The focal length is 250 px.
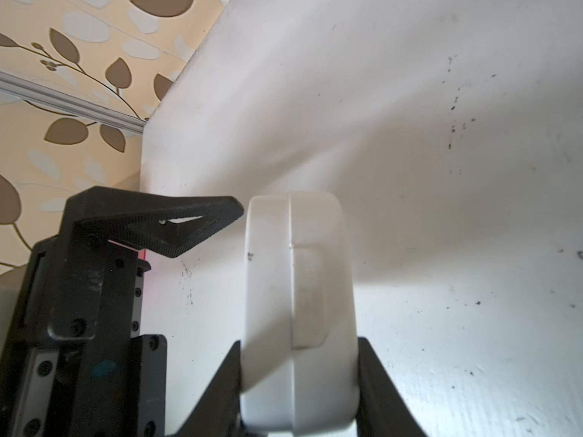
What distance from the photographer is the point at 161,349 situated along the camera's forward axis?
0.554 feet

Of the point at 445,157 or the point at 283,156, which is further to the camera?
the point at 283,156

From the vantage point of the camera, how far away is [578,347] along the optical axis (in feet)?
0.408

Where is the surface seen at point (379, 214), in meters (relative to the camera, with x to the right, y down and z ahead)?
(0.072, -0.003, 0.202)

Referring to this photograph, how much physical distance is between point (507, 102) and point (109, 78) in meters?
0.900

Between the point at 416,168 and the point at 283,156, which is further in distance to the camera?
the point at 283,156

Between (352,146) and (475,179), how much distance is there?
3.90 inches

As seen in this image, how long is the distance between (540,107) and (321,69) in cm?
18.5

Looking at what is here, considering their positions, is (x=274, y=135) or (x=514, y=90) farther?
(x=274, y=135)

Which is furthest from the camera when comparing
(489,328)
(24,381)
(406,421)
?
(489,328)

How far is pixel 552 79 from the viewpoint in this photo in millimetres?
140

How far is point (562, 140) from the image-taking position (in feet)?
0.443

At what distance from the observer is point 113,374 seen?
0.150m

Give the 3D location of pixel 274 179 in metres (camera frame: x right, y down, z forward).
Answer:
(-0.020, -0.043, 0.295)

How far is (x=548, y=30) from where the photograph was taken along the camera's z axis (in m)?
0.143

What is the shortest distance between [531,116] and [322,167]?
15.1 cm

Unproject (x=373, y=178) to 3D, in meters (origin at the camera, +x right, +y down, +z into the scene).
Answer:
(0.069, -0.031, 0.209)

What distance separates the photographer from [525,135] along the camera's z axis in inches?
5.73

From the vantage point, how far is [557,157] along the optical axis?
0.135 meters

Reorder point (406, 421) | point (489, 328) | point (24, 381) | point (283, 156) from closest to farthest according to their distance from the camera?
point (406, 421), point (24, 381), point (489, 328), point (283, 156)

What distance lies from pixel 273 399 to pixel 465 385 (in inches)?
5.75

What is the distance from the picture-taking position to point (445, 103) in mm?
177

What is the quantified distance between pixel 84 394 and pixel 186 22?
0.664 meters
